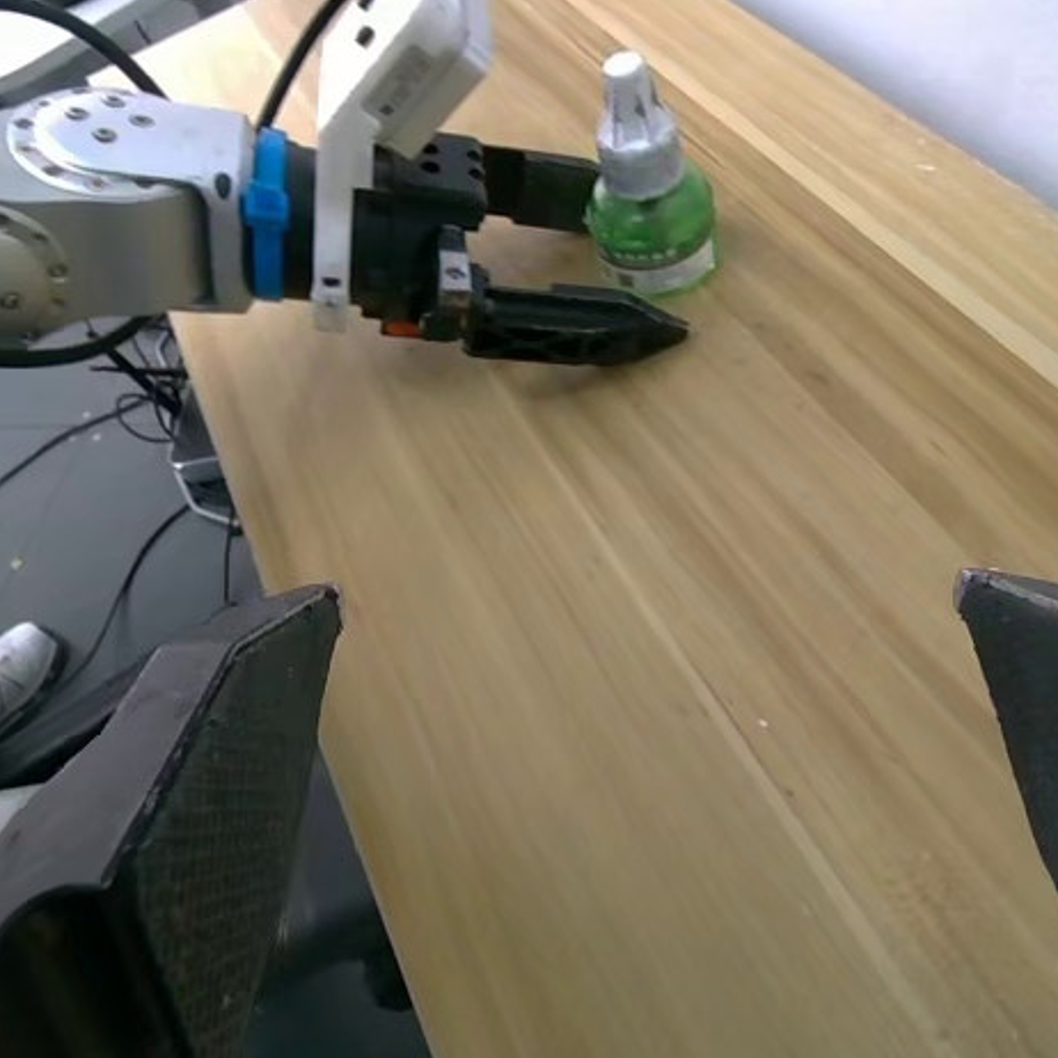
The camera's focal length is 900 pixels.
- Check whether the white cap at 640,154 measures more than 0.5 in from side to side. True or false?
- True.
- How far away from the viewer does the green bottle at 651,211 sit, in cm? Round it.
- Looks like 30 cm.
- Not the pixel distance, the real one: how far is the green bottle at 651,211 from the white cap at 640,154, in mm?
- It's about 20 mm.
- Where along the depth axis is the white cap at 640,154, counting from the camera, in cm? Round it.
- Close to 28 cm.
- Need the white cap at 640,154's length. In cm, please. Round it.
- 4 cm or so.
